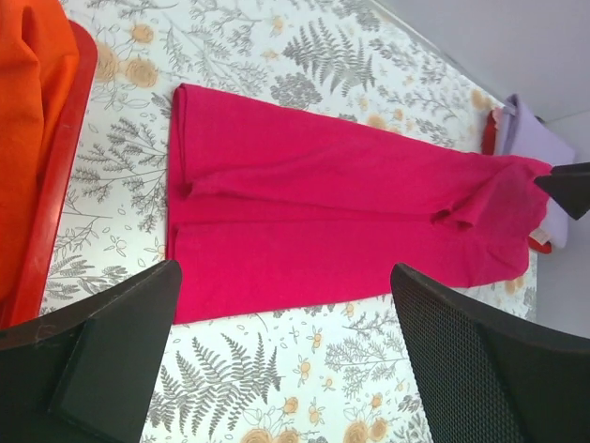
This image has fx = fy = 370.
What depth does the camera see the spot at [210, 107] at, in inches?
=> 14.6 in.
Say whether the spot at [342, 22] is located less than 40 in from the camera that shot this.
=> Yes.
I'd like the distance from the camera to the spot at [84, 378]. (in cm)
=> 8.0 cm.
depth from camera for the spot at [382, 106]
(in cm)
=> 53.6 cm.
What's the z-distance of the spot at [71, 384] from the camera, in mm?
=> 75 mm.
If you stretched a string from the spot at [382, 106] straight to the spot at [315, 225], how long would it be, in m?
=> 0.221 m.
